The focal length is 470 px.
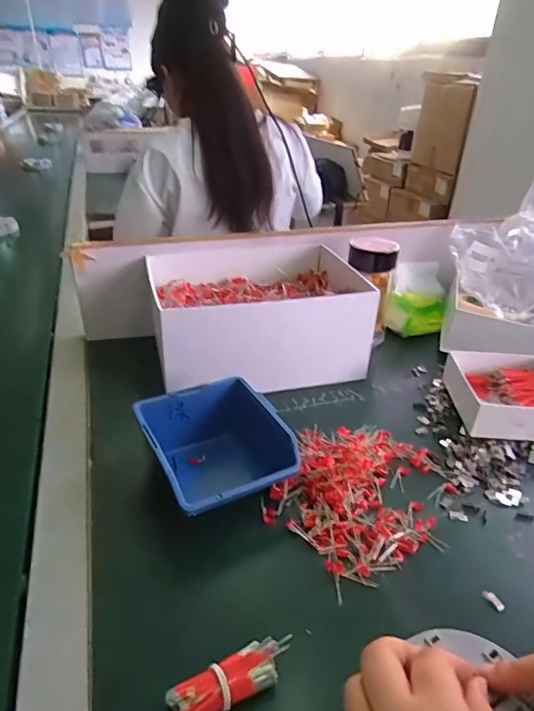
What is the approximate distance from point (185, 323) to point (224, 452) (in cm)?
13.8

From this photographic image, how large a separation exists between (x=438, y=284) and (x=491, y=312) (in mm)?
127

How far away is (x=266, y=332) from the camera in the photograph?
0.529 metres

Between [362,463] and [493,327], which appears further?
[493,327]

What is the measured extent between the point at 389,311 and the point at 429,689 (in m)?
0.522

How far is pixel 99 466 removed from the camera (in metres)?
0.443

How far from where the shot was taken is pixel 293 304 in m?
0.517

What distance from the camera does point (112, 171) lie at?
1.655 m

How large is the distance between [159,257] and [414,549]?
1.487 ft

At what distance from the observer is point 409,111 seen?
2.468 m

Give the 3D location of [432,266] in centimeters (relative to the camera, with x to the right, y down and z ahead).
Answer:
(26.6, -14.4, 76.4)

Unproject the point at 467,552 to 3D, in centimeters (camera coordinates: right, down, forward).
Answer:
(16.1, 15.8, 38.0)

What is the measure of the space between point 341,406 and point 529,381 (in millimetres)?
213

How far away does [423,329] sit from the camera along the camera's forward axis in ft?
2.272

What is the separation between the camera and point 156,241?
24.32 inches

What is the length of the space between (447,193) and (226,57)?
1.663 m

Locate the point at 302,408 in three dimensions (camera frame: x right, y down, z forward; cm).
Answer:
(4.0, 6.1, 54.0)

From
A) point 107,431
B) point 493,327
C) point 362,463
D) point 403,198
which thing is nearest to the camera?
point 362,463

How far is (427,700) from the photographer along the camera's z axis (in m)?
0.224

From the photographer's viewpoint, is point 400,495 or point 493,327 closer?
point 400,495

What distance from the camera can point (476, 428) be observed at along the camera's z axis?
1.607 feet

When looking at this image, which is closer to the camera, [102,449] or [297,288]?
[102,449]

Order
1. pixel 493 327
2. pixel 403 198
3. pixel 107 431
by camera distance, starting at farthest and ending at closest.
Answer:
1. pixel 403 198
2. pixel 493 327
3. pixel 107 431
